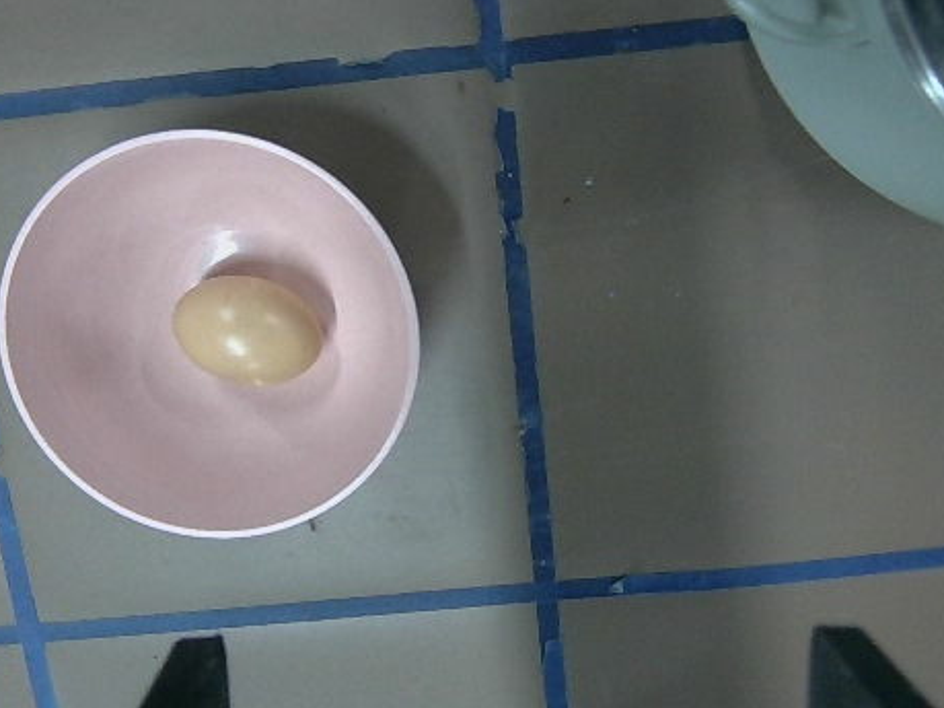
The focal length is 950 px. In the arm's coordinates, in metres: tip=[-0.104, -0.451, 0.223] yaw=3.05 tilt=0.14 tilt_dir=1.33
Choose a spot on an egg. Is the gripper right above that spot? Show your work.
Egg: pixel (241, 328)
Where the gripper would land: (478, 311)
Offset right in the picture ≈ -0.094 m
Offset up in the picture ≈ 0.002 m
Picture right, in the arm's axes = (cos(yaw), sin(yaw)) = (cos(3.05), sin(3.05)) = (-0.996, 0.091)
Picture up, in the arm's axes = (-sin(yaw), cos(yaw)) = (-0.091, -0.996)
Move = offset right × picture right + offset up × picture up = -0.094 × (-0.996, 0.091) + 0.002 × (-0.091, -0.996) = (0.093, -0.011) m
Target = tip + move = (-0.104, -0.451) + (0.093, -0.011) = (-0.011, -0.462) m
Distance to move = √(0.093² + (-0.011)²) = 0.094 m
Lined up (within 0.02 m)? 0.094 ≥ 0.02, so no
